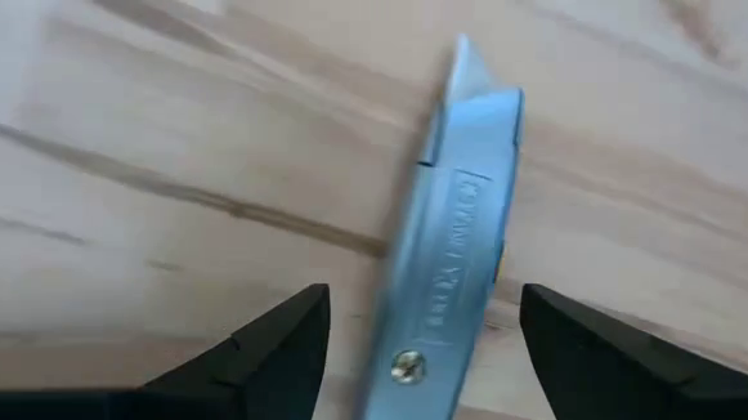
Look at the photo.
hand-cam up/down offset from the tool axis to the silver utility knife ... up: 1.2 cm
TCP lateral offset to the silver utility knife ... right: 0.3 cm
